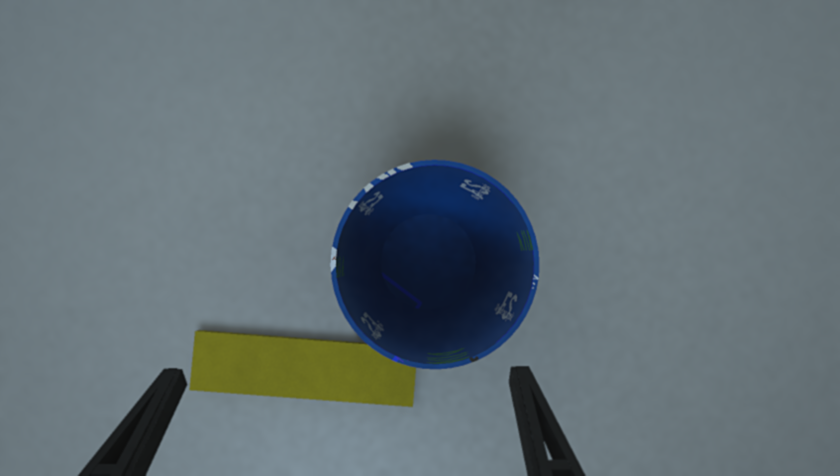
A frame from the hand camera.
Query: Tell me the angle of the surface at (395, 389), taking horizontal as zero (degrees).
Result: 0
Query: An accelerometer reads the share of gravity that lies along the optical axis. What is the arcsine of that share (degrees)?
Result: 88
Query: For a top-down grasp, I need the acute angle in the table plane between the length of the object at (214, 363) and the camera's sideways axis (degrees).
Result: 5
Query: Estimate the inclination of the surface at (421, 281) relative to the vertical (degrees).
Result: 90
